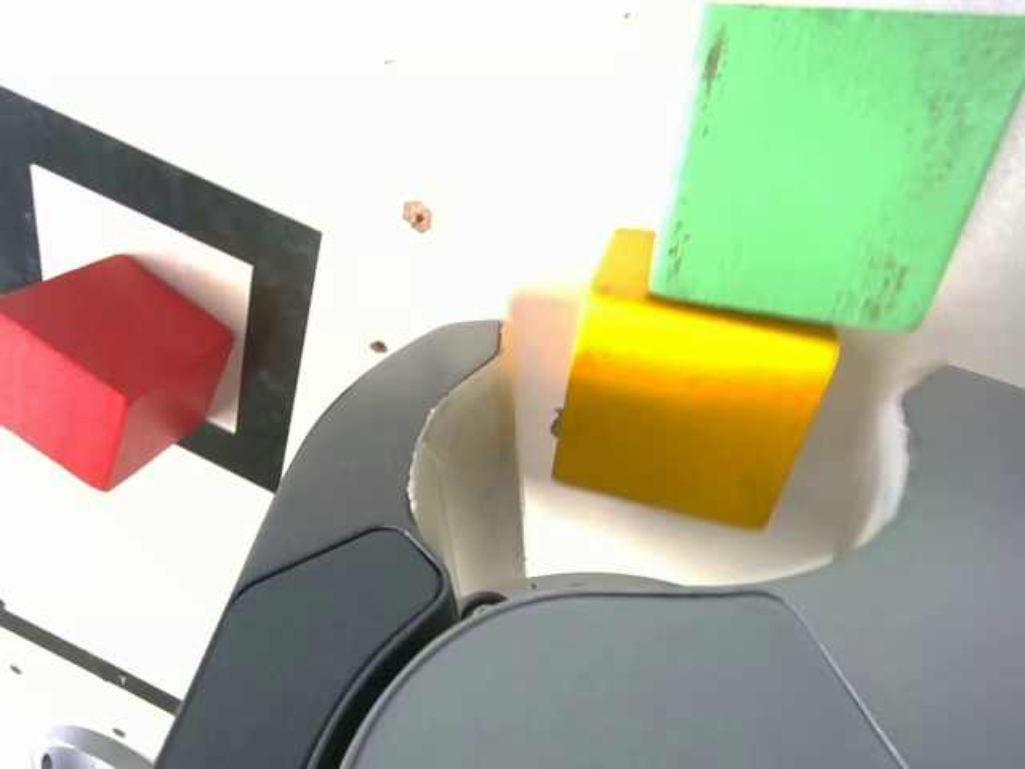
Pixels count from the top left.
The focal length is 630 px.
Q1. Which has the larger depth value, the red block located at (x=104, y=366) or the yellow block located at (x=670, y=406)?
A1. the red block

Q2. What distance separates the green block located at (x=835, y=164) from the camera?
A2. 0.083 m

